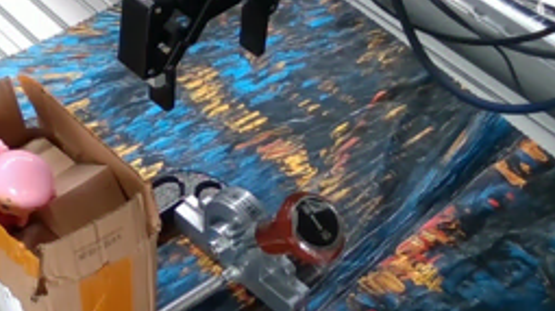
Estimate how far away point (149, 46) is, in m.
0.66
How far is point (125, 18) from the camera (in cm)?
65.9
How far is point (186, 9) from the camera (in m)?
0.67
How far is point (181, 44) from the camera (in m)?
0.68
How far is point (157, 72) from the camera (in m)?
0.69
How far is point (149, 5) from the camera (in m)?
0.64
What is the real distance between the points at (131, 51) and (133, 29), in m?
0.02
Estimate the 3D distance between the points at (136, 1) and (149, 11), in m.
0.01
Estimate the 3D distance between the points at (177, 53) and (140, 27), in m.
0.04
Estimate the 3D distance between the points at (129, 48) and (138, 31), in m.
0.03
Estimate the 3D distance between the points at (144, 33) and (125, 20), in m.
0.02
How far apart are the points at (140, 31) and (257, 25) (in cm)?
12.4
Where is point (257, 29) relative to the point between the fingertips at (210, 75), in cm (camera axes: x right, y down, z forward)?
3.5, -3.3, -0.3
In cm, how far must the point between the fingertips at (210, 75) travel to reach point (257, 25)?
5.0
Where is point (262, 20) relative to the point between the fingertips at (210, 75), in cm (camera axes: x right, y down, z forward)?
3.8, -3.7, -1.2
